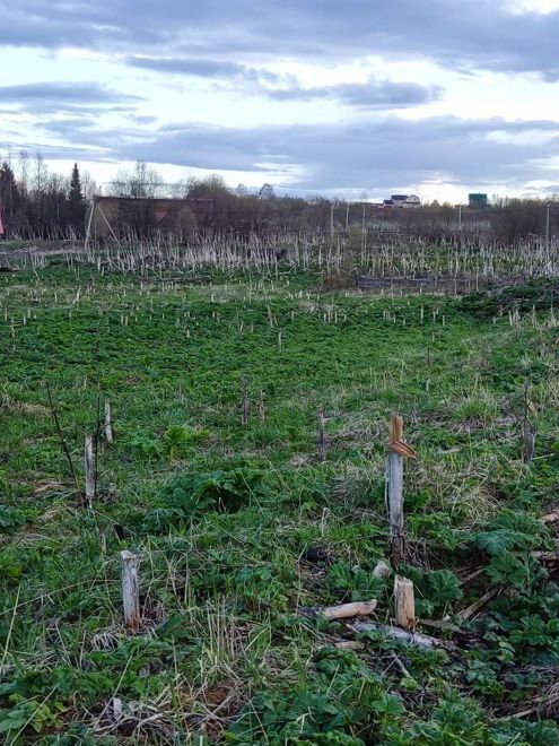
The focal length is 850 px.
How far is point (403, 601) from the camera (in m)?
4.04
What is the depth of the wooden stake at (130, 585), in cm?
384.4
